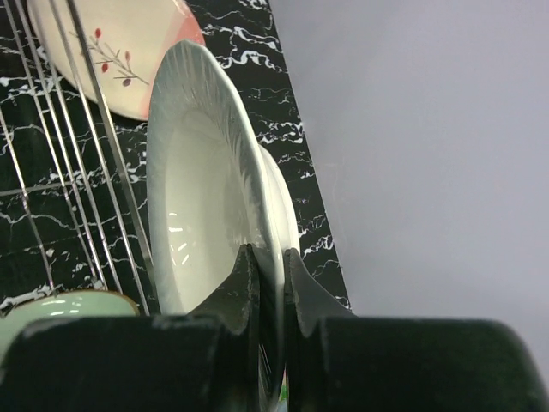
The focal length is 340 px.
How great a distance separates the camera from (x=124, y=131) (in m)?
0.39

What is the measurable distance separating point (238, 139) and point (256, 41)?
522 mm

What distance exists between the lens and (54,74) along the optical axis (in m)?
0.35

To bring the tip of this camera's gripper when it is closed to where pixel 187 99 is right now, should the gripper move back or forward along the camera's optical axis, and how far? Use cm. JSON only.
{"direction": "forward", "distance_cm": 3.0}

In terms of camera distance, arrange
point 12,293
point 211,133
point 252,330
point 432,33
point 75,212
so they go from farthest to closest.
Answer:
1. point 432,33
2. point 75,212
3. point 12,293
4. point 211,133
5. point 252,330

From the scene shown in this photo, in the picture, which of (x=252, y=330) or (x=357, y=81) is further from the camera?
(x=357, y=81)

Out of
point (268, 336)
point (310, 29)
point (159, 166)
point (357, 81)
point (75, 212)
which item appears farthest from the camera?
point (310, 29)

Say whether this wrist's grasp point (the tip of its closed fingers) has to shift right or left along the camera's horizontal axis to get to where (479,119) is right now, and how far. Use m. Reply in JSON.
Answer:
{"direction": "right", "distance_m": 0.267}

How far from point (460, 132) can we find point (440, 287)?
24.1 centimetres

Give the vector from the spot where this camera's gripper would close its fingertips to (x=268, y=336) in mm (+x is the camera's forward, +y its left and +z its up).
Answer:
(-40, 1, -22)

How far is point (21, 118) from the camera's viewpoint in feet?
1.06

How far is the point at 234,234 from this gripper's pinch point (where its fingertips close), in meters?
0.07

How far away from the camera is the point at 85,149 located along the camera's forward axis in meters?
0.36

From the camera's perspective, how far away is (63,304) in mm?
281

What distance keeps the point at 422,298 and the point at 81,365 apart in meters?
0.60

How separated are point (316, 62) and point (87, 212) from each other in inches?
17.33

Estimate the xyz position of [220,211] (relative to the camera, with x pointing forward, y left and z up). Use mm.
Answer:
(226, 39, -1)

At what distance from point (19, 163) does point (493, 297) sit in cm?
60.5

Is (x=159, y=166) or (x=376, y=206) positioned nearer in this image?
(x=159, y=166)

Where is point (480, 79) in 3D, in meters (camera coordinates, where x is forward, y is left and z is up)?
(0.425, -0.260, 0.167)

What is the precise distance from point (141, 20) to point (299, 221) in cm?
37.4

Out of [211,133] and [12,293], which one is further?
[12,293]

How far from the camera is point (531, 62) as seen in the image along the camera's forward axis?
388 millimetres

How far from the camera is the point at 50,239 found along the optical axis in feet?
1.07

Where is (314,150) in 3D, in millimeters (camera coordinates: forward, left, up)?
(633, -69, 111)

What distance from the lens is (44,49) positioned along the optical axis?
33.8cm

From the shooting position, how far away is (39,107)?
335 millimetres
